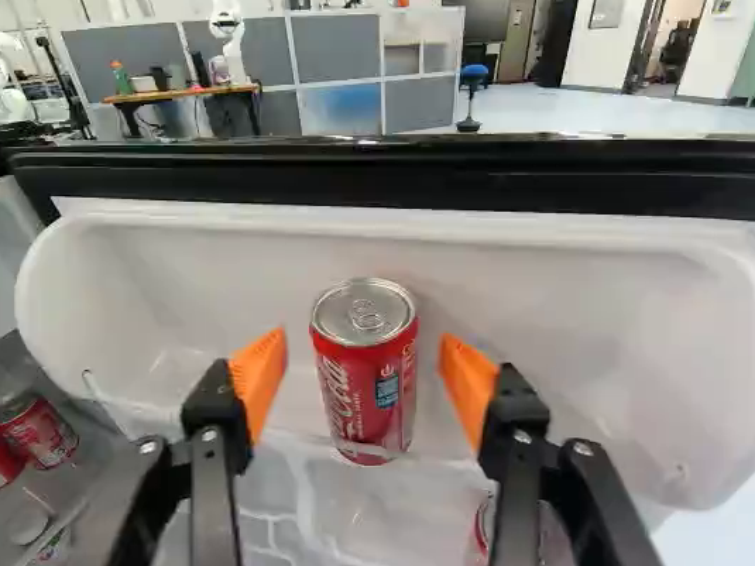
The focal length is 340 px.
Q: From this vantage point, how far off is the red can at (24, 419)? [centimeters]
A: 39.9 cm or so.
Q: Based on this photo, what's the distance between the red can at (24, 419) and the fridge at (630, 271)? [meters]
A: Somewhere around 0.620 m.
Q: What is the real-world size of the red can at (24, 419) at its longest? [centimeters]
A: Approximately 10.9 cm.
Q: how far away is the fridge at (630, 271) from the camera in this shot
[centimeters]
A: Its depth is about 15.7 cm.
